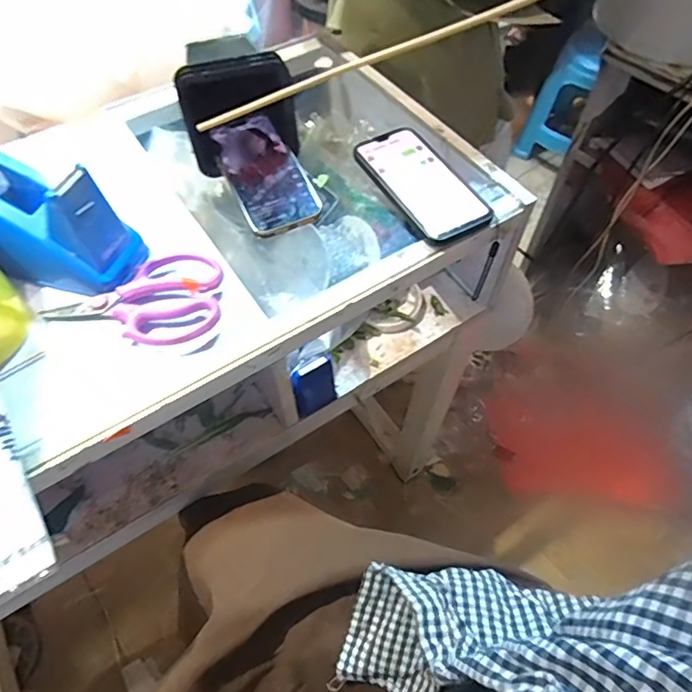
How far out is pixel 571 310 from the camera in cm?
98.2

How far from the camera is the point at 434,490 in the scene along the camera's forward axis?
1.119 metres

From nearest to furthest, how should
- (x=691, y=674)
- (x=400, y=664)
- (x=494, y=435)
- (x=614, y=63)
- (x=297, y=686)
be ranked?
(x=691, y=674) → (x=400, y=664) → (x=297, y=686) → (x=614, y=63) → (x=494, y=435)

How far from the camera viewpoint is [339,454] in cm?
113.2

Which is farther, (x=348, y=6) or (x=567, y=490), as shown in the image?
(x=567, y=490)

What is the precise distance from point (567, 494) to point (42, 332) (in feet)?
3.508

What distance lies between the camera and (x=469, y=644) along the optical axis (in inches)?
12.41

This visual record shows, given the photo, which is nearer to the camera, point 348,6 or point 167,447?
point 167,447

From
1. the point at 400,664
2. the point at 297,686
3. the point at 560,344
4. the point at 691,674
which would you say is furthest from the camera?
the point at 560,344

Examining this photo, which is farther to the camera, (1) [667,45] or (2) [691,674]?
(1) [667,45]

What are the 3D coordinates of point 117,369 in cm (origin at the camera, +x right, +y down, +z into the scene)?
(-18.9, 2.0, 42.1)

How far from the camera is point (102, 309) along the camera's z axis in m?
0.446

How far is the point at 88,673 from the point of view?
0.943 meters

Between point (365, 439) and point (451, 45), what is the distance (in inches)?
30.95

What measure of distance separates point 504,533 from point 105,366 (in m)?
0.946

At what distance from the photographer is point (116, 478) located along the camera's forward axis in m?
0.538

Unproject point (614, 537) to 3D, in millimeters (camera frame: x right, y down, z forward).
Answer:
(566, 404, 1060)

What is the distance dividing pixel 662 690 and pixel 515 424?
105.4 cm

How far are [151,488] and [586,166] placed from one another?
2.798 feet

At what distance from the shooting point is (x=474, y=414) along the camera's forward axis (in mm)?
1216

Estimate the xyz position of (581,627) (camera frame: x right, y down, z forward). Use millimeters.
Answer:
(120, 143, 253)

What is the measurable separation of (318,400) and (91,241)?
0.273 m

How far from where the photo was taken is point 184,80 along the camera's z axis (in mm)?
475
